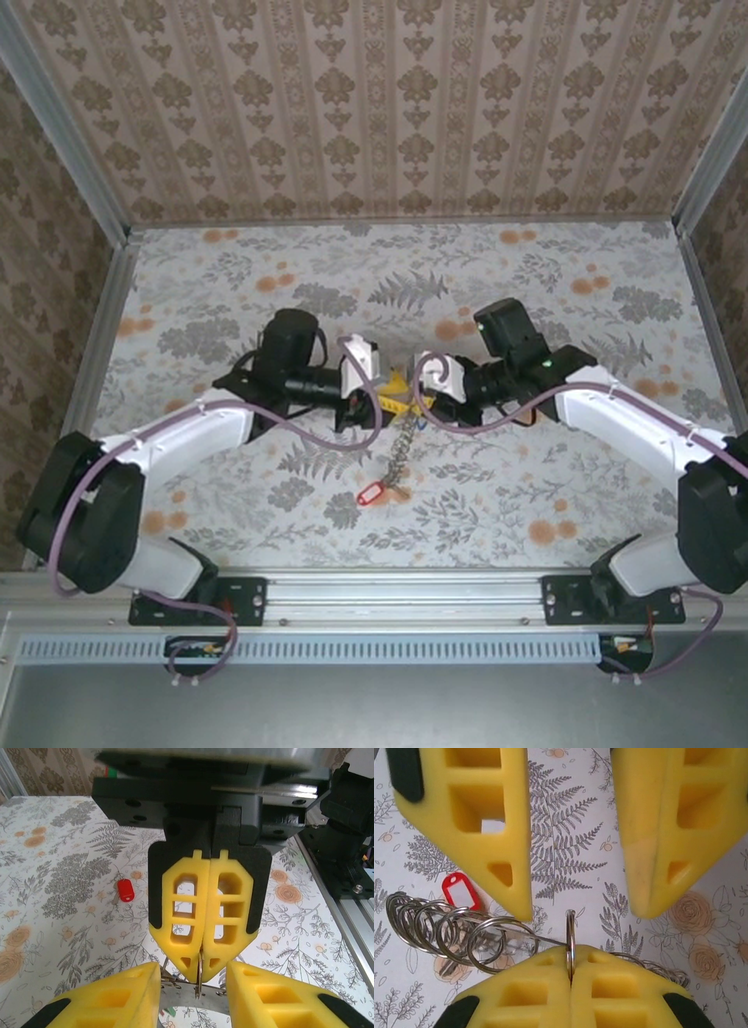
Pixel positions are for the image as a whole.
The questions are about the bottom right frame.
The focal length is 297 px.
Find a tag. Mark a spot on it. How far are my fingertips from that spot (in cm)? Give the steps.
Where the fingertips would meet: pixel (569, 960), depth ≈ 9.3 cm
Tag: pixel (458, 892), depth ≈ 24.6 cm
Forward = object depth - fingertip depth = 24.6 - 9.3 = 15.3 cm
Right of the fingertips ≈ -9.1 cm
Down from the fingertips ≈ 0.1 cm
Distance = sqrt(forward^2 + right^2 + down^2) = sqrt(15.3^2 + (-9.1)^2 + 0.1^2) = 17.8 cm
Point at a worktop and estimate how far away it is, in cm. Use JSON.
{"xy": [564, 818], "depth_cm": 29.1}
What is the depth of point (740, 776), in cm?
6.2
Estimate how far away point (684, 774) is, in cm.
6.1
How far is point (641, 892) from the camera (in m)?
0.074
